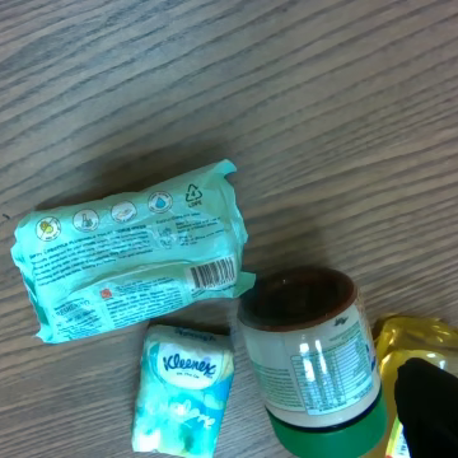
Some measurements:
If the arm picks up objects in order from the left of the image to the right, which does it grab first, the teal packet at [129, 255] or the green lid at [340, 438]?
the teal packet
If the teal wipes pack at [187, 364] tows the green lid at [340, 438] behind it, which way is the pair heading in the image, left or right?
left
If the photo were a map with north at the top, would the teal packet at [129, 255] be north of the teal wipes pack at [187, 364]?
yes
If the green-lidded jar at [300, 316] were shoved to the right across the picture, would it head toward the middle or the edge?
the edge
